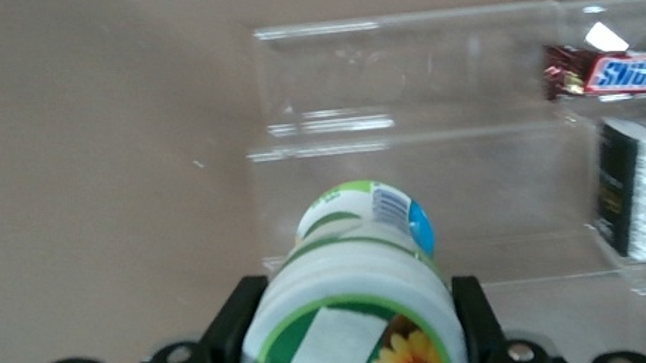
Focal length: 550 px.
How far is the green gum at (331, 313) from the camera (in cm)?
12.4
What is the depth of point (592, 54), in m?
0.398
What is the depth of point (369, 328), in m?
0.121
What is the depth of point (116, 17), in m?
0.435
